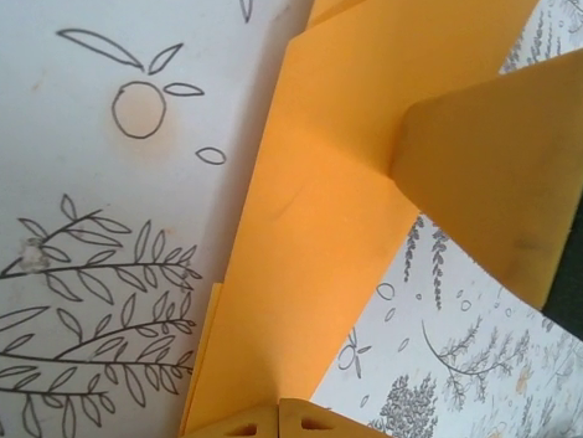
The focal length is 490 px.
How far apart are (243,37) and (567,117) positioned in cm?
4.9

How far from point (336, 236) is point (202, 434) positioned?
0.05m

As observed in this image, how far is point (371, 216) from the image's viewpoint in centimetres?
10.6

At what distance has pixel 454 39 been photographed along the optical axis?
4.29 inches

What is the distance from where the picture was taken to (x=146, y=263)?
7.4 centimetres

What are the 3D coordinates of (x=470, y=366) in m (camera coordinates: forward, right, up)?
(0.190, 0.070, -0.058)

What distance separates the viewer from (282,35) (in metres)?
0.09

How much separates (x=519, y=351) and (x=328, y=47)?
0.21 m

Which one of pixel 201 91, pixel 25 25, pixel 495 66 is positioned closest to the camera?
pixel 25 25

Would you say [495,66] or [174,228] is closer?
[174,228]

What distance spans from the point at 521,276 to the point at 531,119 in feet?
0.07

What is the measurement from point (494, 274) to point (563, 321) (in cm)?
1.1

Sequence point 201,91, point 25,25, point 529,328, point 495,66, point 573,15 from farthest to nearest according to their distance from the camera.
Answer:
point 529,328 → point 573,15 → point 495,66 → point 201,91 → point 25,25

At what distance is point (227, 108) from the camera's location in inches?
3.19

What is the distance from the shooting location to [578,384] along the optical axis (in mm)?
386

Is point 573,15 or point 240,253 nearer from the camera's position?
point 240,253

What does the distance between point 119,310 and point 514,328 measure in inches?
8.05

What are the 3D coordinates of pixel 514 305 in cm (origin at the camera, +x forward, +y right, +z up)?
(21.9, 9.9, -3.9)

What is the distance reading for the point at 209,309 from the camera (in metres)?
0.08

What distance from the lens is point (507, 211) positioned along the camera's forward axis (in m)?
0.07

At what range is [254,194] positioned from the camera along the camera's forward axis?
0.09 metres

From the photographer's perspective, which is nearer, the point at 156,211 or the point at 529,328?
the point at 156,211

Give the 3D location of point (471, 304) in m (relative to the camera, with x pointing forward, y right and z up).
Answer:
(0.180, 0.066, -0.031)
